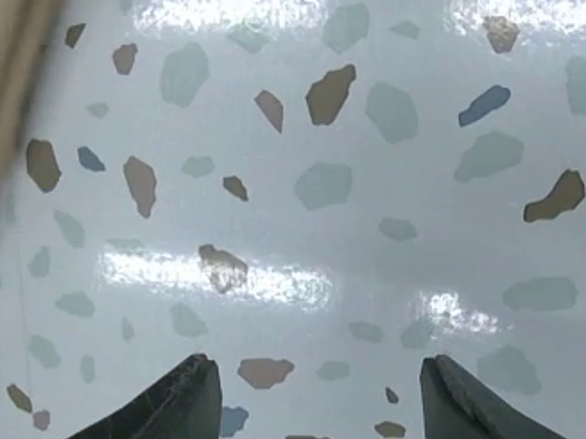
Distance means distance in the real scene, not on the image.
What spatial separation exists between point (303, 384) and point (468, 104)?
0.350ft

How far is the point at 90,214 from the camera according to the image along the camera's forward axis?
0.842 feet

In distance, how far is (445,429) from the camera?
4.73 inches

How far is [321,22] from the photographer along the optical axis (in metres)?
0.22

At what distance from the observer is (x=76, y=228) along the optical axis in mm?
260

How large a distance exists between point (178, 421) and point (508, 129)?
137mm

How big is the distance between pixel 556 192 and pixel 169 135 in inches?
4.91

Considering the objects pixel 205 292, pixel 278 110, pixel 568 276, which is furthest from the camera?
pixel 205 292

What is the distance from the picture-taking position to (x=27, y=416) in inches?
11.22

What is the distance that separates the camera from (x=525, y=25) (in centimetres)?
19.6

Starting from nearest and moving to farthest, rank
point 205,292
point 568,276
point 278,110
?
1. point 568,276
2. point 278,110
3. point 205,292

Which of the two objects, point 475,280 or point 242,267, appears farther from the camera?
point 242,267

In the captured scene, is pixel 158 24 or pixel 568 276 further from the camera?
pixel 158 24

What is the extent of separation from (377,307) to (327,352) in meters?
0.02

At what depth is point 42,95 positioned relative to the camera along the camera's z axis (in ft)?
0.84

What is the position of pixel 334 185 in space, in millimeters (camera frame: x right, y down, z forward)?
(13, -10, 223)

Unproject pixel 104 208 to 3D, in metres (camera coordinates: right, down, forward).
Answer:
(-0.066, -0.003, 0.254)

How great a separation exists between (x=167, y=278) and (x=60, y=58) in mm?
83

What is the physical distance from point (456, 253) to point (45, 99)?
151 mm

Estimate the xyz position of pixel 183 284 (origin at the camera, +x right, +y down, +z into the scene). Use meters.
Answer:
(-0.038, 0.023, 0.248)

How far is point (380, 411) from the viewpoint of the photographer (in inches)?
9.07

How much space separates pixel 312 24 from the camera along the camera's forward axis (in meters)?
0.22

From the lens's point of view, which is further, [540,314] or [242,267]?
[242,267]
